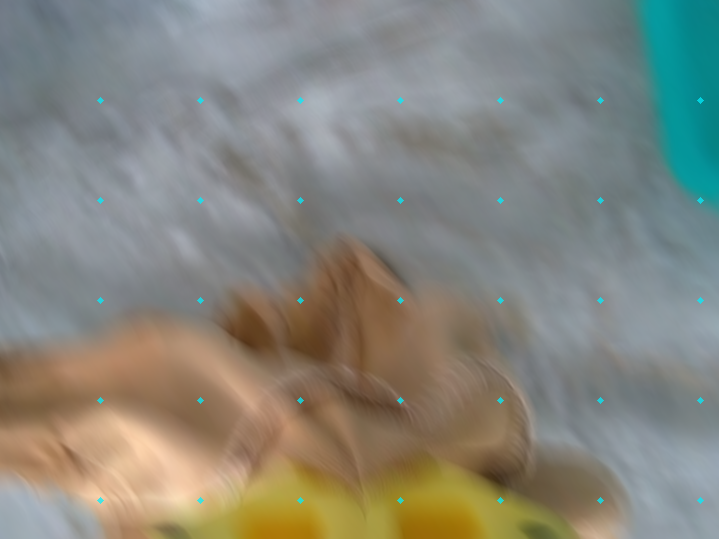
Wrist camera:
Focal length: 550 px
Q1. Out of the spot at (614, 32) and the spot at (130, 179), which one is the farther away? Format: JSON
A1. {"result": "spot at (130, 179)"}

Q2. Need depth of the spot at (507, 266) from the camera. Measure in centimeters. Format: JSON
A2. {"result_cm": 35.2}

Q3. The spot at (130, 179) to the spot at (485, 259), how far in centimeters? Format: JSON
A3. {"result_cm": 36.0}

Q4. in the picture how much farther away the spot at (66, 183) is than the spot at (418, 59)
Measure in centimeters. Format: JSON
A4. {"result_cm": 16.1}

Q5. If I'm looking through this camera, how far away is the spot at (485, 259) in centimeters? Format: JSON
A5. {"result_cm": 35.9}

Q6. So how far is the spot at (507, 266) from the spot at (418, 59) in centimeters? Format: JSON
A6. {"result_cm": 17.6}

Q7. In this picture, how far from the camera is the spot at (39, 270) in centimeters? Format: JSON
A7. {"result_cm": 56.3}

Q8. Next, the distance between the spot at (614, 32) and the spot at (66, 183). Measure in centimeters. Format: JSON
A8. {"result_cm": 53.1}

